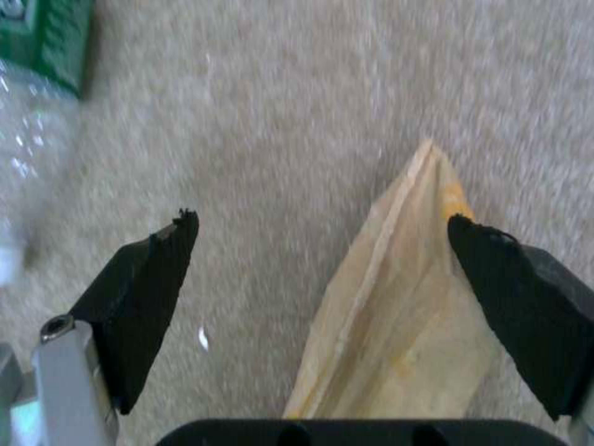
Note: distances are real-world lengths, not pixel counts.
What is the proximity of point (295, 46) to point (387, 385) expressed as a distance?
16.3cm

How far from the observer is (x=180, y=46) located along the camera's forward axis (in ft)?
0.66

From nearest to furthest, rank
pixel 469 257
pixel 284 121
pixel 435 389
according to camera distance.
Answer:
1. pixel 469 257
2. pixel 435 389
3. pixel 284 121

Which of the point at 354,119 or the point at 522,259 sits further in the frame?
the point at 354,119

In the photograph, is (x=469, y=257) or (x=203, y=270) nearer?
(x=469, y=257)

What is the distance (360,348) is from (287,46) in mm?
146

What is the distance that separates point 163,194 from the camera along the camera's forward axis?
19.5cm

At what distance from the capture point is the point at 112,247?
19.7cm

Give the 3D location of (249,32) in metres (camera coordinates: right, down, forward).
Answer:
(-0.031, -0.095, 0.198)

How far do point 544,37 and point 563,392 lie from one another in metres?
0.17

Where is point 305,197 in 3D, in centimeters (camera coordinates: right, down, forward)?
(0.5, -1.3, 18.5)

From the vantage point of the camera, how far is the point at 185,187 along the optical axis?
0.636ft

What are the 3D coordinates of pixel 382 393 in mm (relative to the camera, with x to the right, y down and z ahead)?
(46, 69, 165)

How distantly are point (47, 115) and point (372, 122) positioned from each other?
0.21 metres

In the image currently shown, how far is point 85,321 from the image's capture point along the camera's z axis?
2.77 inches

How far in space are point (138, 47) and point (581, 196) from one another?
283 mm

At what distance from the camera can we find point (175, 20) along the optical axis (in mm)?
204

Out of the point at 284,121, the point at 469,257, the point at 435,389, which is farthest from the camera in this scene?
the point at 284,121

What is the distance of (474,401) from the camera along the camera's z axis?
0.540 feet

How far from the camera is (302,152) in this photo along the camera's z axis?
187 mm

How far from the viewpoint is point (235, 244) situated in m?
0.19

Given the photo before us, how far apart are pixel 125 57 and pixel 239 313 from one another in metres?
0.15
